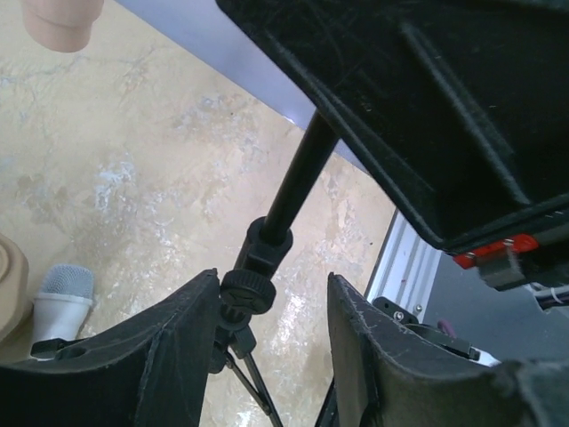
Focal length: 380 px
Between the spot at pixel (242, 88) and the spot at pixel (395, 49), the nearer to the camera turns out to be the spot at pixel (395, 49).
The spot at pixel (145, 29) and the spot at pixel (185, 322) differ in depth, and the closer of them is the spot at pixel (185, 322).
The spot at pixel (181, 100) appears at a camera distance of 52 centimeters.
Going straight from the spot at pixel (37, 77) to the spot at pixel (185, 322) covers 48 centimeters.
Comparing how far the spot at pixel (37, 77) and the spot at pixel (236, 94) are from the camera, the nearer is the spot at pixel (37, 77).
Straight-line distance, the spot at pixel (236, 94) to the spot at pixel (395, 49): 51 centimeters.
